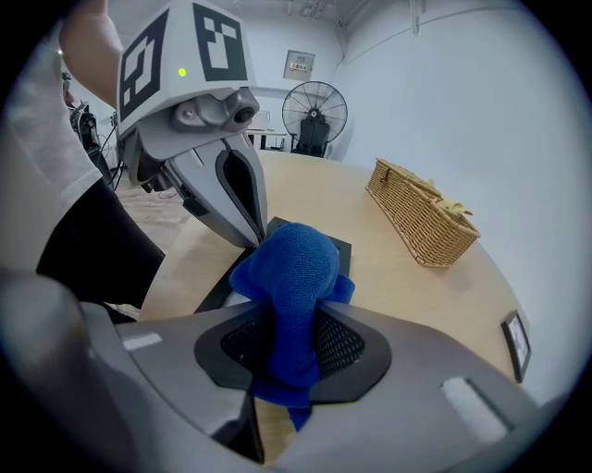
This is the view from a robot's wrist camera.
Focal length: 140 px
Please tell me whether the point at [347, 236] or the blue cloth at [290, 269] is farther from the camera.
The point at [347, 236].

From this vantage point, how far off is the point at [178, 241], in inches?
Roughly 5.8 in.

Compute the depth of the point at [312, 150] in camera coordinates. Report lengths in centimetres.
Roughly 203.9 cm.

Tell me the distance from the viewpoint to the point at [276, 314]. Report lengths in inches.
Roughly 3.3 in.

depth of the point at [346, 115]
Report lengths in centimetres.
Roughly 147.8 cm.

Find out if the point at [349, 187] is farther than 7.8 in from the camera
Yes.

